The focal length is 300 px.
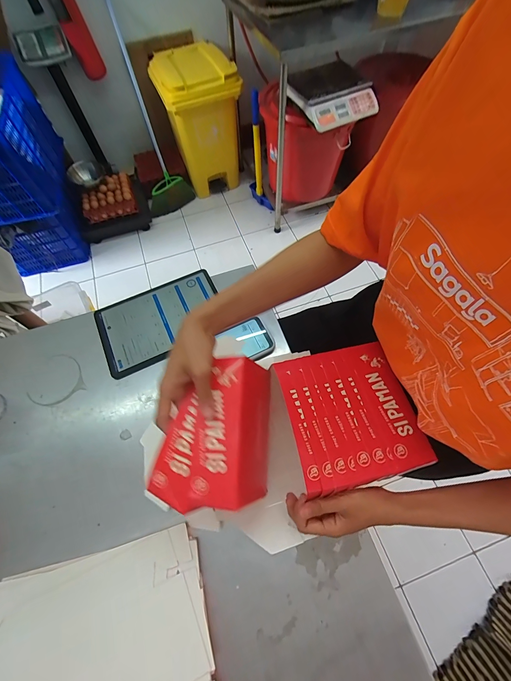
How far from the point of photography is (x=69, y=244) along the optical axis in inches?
61.61

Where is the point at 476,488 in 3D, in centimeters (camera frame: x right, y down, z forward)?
(26.1, 17.6, 35.2)

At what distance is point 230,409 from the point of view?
36.2cm

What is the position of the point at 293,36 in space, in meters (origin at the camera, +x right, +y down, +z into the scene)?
(0.134, -1.086, 1.061)

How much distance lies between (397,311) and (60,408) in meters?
0.577

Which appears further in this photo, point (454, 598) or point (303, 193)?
point (303, 193)

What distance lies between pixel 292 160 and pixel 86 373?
1.364 m

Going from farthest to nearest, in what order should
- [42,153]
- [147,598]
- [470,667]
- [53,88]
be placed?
[53,88] > [42,153] > [470,667] > [147,598]

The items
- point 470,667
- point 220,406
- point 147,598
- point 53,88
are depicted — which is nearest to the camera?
point 220,406

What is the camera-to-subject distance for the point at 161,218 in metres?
1.773

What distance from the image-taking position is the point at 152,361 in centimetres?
57.3

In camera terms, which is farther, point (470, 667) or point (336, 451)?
point (470, 667)

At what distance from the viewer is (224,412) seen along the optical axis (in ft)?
1.183

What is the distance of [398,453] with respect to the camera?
0.382m

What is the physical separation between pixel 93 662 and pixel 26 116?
5.971 feet

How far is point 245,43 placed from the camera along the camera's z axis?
1537 millimetres

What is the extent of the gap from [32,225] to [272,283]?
154.1cm

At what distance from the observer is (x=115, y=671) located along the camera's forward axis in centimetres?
36.8

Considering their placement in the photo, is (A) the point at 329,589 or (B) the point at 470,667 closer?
(A) the point at 329,589

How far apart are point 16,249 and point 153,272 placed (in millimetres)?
651

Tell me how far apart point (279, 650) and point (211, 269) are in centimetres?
168.1

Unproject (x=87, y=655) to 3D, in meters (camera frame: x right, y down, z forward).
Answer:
(-0.212, 0.397, 0.374)

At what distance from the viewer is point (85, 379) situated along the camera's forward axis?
55.6cm
